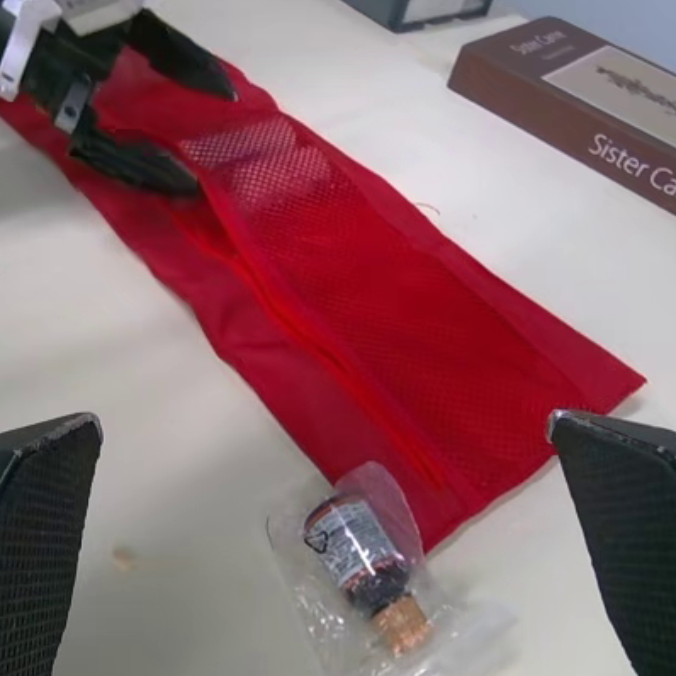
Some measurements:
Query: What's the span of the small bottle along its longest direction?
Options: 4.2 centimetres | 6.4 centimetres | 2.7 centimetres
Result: 6.4 centimetres
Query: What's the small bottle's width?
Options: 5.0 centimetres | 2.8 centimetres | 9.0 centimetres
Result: 2.8 centimetres
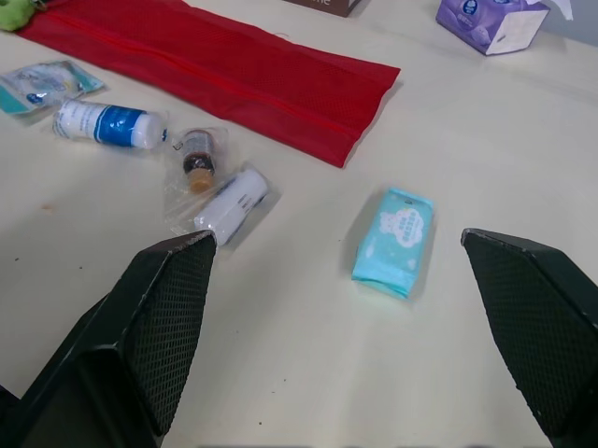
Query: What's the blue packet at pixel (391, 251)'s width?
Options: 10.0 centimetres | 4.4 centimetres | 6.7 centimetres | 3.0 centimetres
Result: 4.4 centimetres
